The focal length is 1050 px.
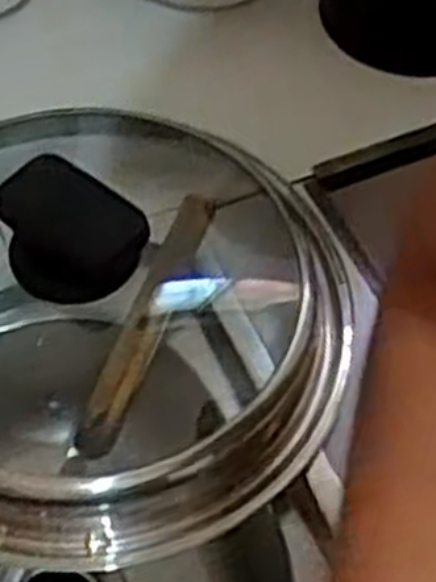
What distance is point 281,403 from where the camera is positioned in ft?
2.064

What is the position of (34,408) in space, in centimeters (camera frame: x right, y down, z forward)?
(-14.0, 9.0, 79.6)

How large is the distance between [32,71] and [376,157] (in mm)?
304

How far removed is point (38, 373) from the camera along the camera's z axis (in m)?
0.793

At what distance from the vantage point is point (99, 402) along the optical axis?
691 millimetres

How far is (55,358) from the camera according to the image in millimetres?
791

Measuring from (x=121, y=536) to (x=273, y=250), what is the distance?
0.266 m

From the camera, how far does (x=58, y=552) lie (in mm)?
590

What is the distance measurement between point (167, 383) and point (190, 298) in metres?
0.104

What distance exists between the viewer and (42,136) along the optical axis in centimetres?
73.9

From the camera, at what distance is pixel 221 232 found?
2.479ft

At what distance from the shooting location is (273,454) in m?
0.623

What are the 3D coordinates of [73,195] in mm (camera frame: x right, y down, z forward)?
(-85, -56, 609)

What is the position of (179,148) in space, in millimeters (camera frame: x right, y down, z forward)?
(-29, -109, 797)

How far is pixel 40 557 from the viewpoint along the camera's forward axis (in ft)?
1.935
